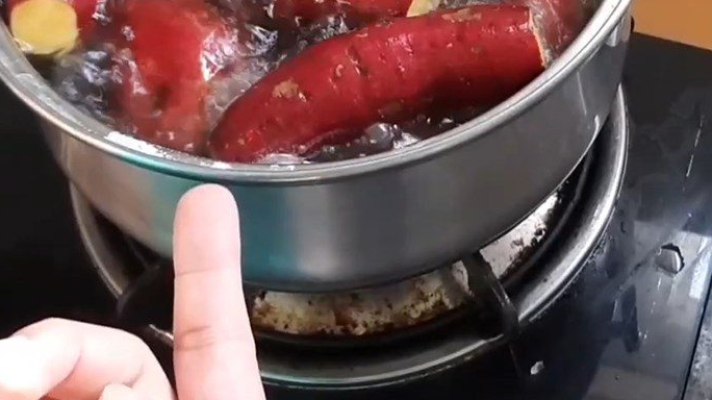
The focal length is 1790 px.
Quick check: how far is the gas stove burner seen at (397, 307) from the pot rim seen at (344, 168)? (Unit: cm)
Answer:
They're about 15.8 centimeters apart.
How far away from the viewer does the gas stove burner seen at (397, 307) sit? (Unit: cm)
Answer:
The gas stove burner seen at (397, 307) sits about 76.0 centimeters away.
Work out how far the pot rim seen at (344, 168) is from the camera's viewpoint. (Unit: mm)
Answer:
About 623 millimeters.
